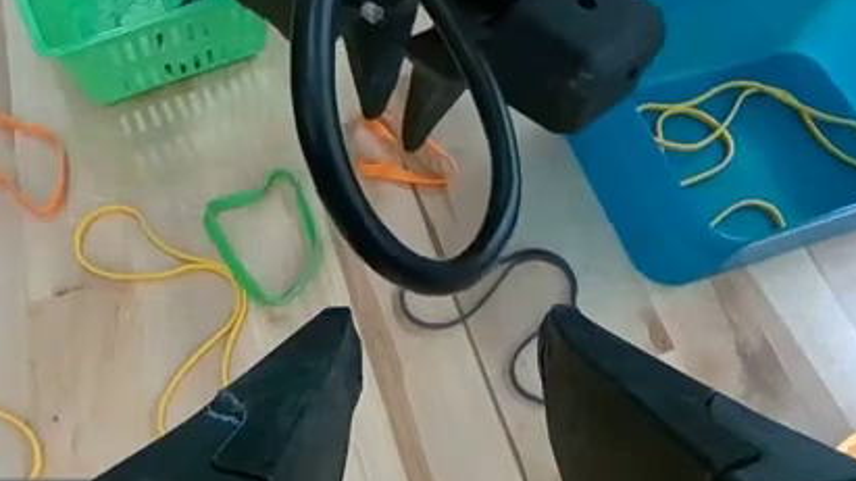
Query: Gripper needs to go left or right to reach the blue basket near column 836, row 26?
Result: Right
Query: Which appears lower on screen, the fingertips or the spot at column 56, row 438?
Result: The spot at column 56, row 438
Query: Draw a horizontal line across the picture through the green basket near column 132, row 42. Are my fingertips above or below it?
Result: Below
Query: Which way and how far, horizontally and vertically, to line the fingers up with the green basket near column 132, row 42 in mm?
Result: Left by 126 millimetres; up by 26 millimetres
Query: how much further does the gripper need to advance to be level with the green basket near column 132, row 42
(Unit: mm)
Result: 210 millimetres
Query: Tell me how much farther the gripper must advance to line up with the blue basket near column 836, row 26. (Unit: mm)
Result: 284 millimetres
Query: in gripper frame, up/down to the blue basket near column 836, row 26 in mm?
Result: Up by 29 millimetres
